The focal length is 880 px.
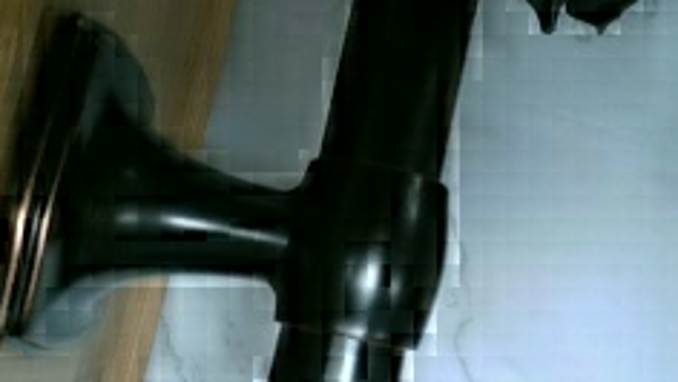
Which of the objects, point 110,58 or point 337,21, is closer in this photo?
point 110,58

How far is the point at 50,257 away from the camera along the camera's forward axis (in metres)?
0.113

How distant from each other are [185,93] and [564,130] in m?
0.096

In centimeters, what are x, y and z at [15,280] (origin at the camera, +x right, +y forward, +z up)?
(-3.9, 10.9, -1.1)

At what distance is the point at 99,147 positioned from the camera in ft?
0.392

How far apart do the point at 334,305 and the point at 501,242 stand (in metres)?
0.106

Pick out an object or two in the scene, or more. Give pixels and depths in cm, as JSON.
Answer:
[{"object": "handle", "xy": [374, 239], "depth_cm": 12.7}]

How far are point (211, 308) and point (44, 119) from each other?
0.119 metres

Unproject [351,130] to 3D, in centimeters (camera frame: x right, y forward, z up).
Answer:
(0.2, 13.2, 0.9)

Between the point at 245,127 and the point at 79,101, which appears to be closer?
the point at 79,101

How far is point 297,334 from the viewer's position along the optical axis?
12.8cm

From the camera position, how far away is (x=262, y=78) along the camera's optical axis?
22.9 cm

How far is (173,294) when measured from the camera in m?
0.223

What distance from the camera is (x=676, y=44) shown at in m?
0.228

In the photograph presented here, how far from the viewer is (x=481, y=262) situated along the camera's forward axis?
223 millimetres

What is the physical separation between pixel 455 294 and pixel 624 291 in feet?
0.142

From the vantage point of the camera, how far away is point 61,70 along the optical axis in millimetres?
112

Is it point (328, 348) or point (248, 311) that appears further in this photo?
point (248, 311)
